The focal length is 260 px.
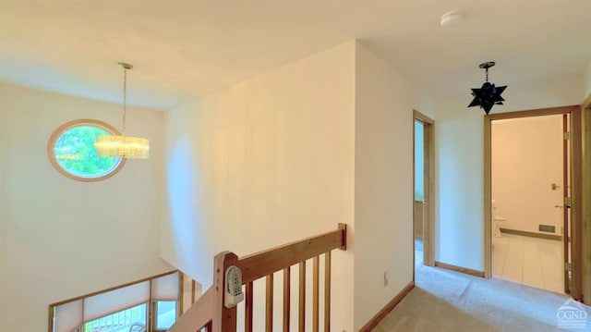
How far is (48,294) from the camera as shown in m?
3.69

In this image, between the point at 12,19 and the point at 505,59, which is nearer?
the point at 12,19

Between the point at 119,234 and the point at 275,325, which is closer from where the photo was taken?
the point at 275,325

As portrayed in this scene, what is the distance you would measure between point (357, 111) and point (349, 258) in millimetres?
1137

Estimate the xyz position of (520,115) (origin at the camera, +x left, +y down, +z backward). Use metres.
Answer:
(-2.55, -0.58, -2.96)

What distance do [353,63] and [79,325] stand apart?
19.6 ft

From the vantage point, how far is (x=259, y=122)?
2.88 metres

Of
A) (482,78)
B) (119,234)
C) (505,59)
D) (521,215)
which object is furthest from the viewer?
(521,215)

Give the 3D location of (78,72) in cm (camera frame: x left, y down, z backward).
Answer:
(235, -101, -282)

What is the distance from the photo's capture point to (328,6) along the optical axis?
63.4 inches

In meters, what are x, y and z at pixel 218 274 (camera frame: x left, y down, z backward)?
(0.35, 0.49, -1.19)

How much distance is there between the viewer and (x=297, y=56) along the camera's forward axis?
7.72 ft

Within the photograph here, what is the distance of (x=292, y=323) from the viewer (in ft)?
7.96

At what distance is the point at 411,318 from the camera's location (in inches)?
90.7

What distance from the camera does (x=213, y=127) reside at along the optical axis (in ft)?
11.8

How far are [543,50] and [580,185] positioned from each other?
147cm

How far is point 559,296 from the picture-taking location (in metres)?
2.68

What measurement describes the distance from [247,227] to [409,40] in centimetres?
242

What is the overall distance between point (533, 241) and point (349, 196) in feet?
16.0

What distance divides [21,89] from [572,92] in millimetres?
6501

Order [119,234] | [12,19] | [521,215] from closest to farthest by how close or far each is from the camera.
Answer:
[12,19] → [119,234] → [521,215]

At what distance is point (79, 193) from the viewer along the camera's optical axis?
3973mm

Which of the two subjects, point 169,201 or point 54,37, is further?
point 169,201
